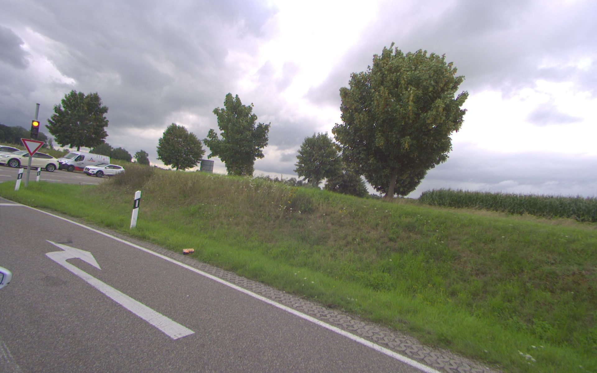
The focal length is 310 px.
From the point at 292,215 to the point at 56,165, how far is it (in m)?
30.5

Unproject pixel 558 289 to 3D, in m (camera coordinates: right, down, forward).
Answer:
(4.33, 1.53, 5.14)

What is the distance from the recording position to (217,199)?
11733mm

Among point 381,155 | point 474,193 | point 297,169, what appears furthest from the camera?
point 297,169

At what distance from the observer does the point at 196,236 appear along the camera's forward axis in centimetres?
892

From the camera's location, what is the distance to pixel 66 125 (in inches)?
1717

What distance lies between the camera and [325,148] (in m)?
43.8

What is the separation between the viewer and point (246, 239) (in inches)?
346

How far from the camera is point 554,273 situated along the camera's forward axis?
5.39m

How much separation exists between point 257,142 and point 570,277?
18.7 m

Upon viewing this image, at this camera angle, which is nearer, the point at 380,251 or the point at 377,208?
the point at 380,251

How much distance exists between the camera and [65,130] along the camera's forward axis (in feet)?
145

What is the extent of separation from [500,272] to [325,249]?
11.9ft

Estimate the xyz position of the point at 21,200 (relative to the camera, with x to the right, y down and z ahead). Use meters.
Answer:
(-9.49, 0.19, 10.45)

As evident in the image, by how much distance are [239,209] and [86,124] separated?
150ft

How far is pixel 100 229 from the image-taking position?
25.6ft

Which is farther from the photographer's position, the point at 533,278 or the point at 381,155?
the point at 381,155

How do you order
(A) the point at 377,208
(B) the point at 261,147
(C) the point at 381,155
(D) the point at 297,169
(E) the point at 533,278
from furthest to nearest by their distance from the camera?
(D) the point at 297,169 > (B) the point at 261,147 > (C) the point at 381,155 > (A) the point at 377,208 > (E) the point at 533,278

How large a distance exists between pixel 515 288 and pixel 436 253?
1.51 metres

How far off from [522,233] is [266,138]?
18.8 meters

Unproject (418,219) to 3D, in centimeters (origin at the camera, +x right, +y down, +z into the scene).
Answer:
(296, 59, 767)

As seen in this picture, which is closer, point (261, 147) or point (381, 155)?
point (381, 155)

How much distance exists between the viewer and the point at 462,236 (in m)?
6.79
